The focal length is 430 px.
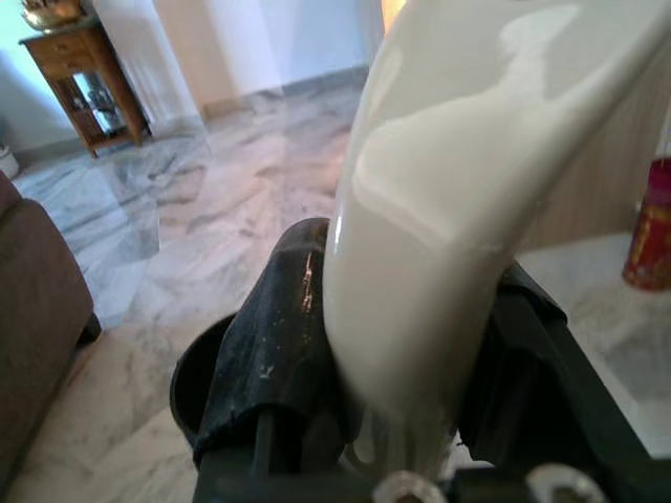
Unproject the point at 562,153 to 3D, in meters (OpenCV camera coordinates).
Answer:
(0.038, -0.016, 0.072)

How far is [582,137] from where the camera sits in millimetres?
73

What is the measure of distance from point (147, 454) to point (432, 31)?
3.647 ft

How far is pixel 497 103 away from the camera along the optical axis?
0.237 ft

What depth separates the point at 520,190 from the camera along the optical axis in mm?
73

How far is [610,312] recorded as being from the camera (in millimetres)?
1005

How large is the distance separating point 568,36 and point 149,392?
1229 millimetres

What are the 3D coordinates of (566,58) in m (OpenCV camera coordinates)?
(0.035, -0.029, 0.065)

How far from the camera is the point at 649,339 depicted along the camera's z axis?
938 millimetres

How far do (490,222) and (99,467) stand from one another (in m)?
1.16

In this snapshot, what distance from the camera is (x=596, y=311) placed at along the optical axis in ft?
3.33

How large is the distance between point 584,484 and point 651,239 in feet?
3.64

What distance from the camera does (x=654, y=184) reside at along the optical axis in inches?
35.88

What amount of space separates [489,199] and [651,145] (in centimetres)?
125.2

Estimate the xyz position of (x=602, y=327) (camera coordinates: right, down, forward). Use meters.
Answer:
(0.614, 0.182, 0.981)

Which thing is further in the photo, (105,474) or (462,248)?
(105,474)

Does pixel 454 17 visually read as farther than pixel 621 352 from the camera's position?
No

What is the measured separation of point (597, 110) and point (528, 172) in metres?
0.01

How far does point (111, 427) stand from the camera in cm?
104.1

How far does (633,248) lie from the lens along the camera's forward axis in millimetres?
1016
